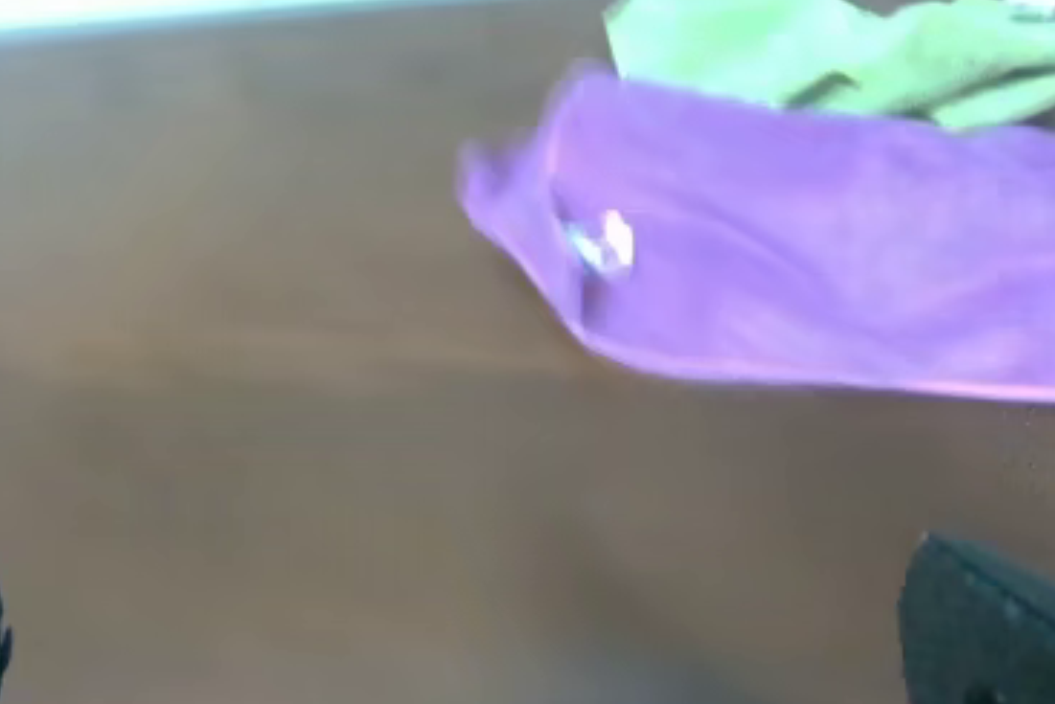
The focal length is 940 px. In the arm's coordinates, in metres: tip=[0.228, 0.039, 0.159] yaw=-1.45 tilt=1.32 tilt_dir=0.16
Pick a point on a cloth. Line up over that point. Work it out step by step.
Cloth: pixel (754, 245)
Going straight down, the gripper lands: below the picture
Offset right in the picture ≈ 0.096 m
Offset up in the picture ≈ 0.230 m
Picture right, in the arm's axes = (cos(yaw), sin(yaw)) = (cos(-1.45), sin(-1.45)) = (0.121, -0.993)
Picture up, in the arm's axes = (-sin(yaw), cos(yaw)) = (0.993, 0.121)
Move = offset right × picture right + offset up × picture up = 0.096 × (0.121, -0.993) + 0.230 × (0.993, 0.121) = (0.240, -0.067) m
Target = tip + move = (0.228, 0.039) + (0.240, -0.067) = (0.468, -0.028) m
Distance to move = √(0.240² + (-0.067)²) = 0.249 m
Already lined up (within 0.02 m)? 0.249 ≥ 0.02, so no
